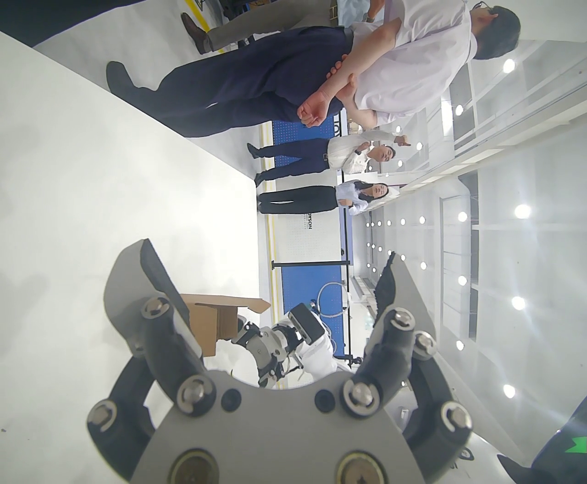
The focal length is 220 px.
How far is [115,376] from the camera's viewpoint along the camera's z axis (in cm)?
26.9

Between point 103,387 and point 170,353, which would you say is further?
point 103,387

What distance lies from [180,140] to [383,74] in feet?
2.268

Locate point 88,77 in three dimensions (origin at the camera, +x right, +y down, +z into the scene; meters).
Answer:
(-0.741, -0.648, 0.769)

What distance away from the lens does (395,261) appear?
11.2cm

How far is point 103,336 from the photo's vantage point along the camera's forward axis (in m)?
0.255

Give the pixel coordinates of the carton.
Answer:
(210, 320)

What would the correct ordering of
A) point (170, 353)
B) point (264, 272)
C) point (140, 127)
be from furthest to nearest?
point (264, 272), point (140, 127), point (170, 353)

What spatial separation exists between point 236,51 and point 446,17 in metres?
0.670

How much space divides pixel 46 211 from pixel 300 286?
319.5 centimetres

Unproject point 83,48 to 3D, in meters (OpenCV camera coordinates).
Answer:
(-0.762, -0.763, 0.746)

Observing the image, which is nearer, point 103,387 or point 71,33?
point 103,387

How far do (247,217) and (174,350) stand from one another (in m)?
0.740

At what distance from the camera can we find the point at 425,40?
0.596m

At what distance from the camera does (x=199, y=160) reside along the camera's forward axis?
18.82 inches

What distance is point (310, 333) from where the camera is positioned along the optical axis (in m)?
0.370

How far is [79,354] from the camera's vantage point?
0.736ft

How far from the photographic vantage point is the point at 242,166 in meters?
2.398
